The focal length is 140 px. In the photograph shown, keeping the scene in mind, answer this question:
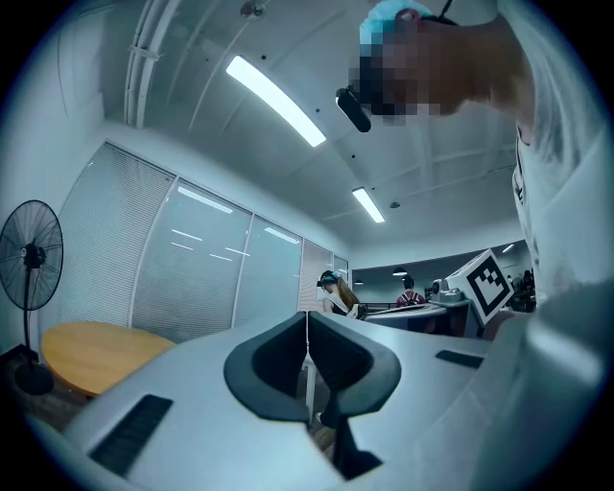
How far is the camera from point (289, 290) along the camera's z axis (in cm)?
224.5

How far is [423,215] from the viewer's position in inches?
125.68

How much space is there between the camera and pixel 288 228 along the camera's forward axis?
2.454 meters

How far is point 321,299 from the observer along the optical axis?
2.832 metres

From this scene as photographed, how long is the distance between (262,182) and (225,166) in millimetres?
632

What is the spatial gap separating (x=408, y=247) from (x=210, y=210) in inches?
165.32

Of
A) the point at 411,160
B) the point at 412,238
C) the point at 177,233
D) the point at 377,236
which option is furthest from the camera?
the point at 377,236

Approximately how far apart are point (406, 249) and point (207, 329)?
4260mm

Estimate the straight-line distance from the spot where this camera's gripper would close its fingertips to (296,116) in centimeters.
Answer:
164.3

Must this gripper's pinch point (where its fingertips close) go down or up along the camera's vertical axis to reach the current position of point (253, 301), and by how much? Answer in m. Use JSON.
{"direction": "down", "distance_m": 0.703}

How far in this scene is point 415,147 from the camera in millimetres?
2007

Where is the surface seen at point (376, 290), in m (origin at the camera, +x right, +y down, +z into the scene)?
(3.102, 2.050, 5.872)

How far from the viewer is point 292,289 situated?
7.533 feet

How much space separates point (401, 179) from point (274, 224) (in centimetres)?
288.4

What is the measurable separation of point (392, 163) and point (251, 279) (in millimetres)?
3264

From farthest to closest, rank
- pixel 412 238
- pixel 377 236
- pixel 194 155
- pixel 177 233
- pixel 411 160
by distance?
1. pixel 377 236
2. pixel 412 238
3. pixel 411 160
4. pixel 194 155
5. pixel 177 233

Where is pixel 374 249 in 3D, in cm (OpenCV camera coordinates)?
(192.8, 17.0, 386.1)

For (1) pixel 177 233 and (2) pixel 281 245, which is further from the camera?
(2) pixel 281 245

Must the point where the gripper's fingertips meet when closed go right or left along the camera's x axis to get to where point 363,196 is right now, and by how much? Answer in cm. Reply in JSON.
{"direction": "right", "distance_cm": 89.7}

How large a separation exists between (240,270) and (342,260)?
9.314 ft

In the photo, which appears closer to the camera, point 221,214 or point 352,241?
point 221,214

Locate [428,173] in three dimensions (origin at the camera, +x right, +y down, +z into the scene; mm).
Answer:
(2651, -1540, 2411)

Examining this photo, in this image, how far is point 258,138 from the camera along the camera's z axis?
204.1 cm

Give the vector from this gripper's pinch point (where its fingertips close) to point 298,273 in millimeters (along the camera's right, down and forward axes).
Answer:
(-136, 468, 2362)

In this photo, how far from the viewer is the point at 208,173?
1.544m

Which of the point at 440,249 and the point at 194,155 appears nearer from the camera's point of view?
the point at 194,155

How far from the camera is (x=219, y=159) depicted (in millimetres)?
1669
